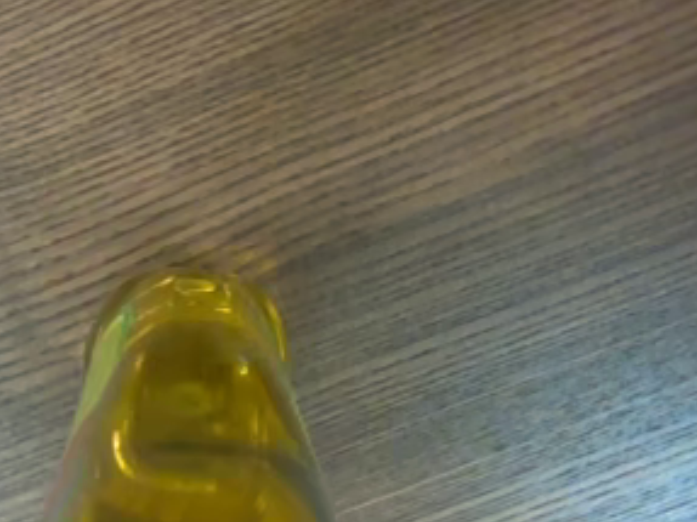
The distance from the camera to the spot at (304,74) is 19.5 cm.
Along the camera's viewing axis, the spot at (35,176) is 18.1 cm out.
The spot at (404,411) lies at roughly 20.7 cm from the camera.
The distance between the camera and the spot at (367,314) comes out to 20.3 cm.
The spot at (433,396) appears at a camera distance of 20.8 cm.
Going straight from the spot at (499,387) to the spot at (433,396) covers 1.7 cm.
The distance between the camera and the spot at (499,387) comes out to 21.2 cm.
